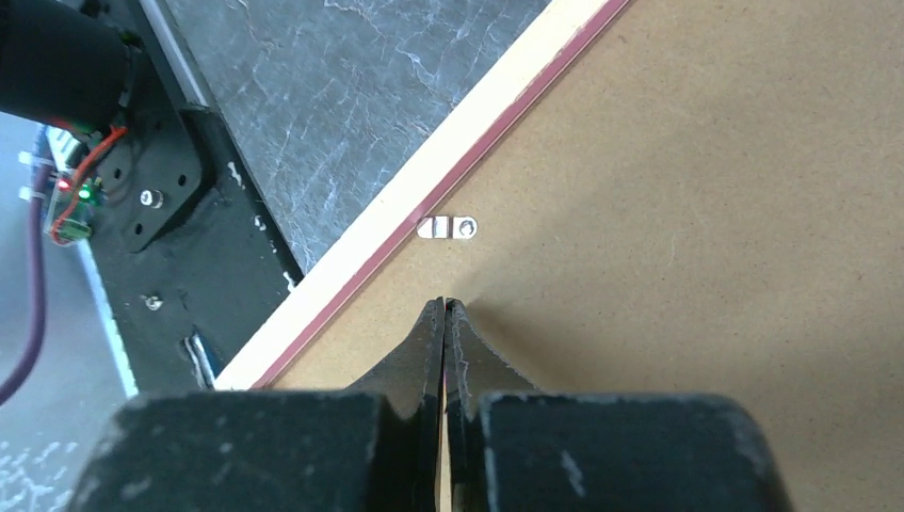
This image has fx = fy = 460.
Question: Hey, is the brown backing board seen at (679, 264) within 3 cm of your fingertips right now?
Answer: No

